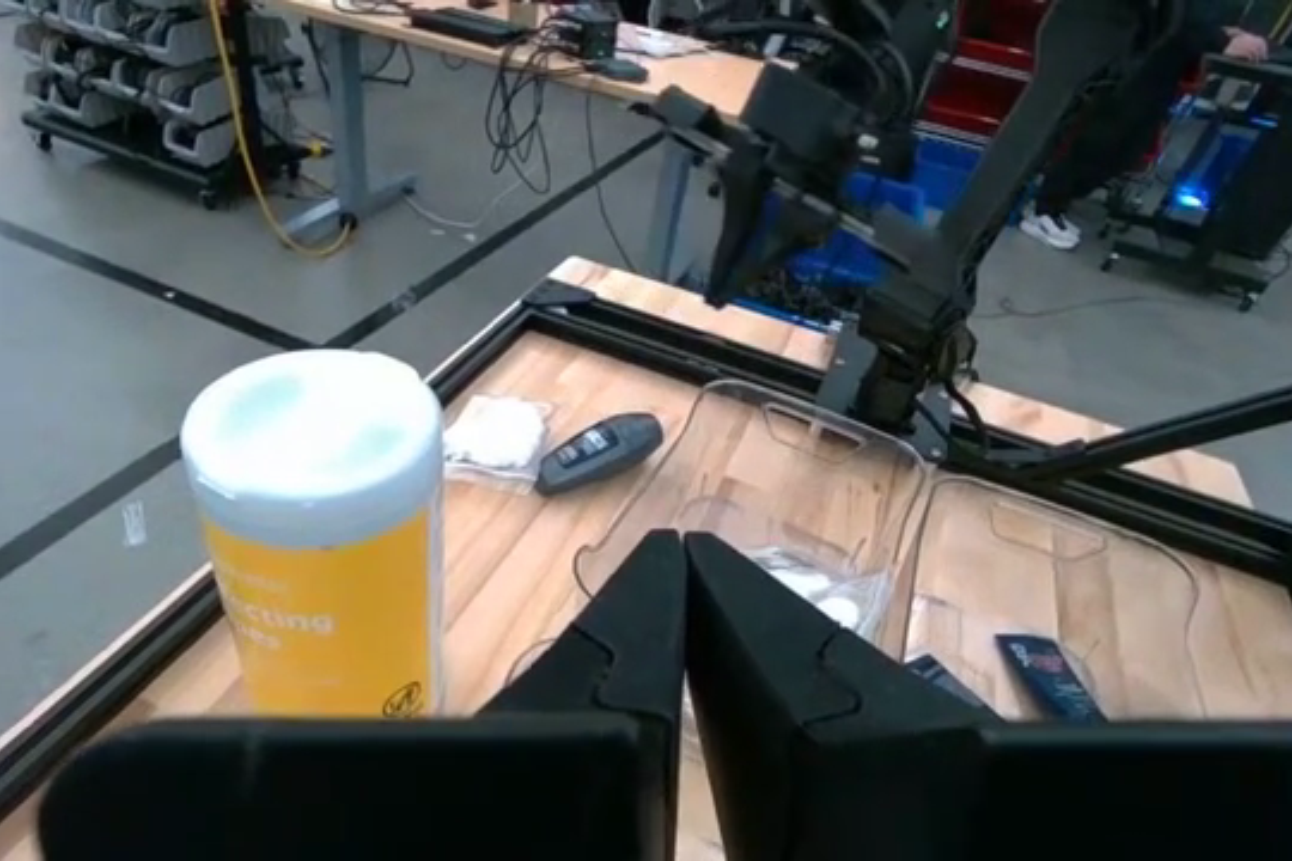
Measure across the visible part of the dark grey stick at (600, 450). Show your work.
Actual size ≈ 11.6 cm
Endpoints: (533, 480), (658, 425)
Apparent size = √((658 - 533)² + (480 - 425)²) = 137 px
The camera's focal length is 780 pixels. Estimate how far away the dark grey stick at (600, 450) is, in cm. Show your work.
Depth = focal length · actual size / apparent size = 780 · 11.6 / 137 = 66.0 cm
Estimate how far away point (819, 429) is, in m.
0.739
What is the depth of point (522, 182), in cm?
337.7
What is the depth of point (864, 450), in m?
0.726
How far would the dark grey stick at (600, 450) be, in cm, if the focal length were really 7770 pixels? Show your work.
Depth = focal length · actual size / apparent size = 7770 · 11.6 / 137 = 657.9 cm
